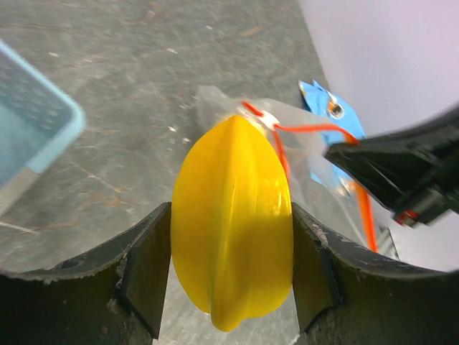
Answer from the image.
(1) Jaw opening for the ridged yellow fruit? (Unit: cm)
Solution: The physical width of the ridged yellow fruit comes out to 5.3 centimetres.
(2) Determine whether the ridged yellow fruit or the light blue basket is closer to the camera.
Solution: In this photo, of the ridged yellow fruit and the light blue basket, the one closer to the camera is the ridged yellow fruit.
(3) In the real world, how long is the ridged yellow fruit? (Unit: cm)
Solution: A ruler laid along the ridged yellow fruit would read about 8.6 centimetres.
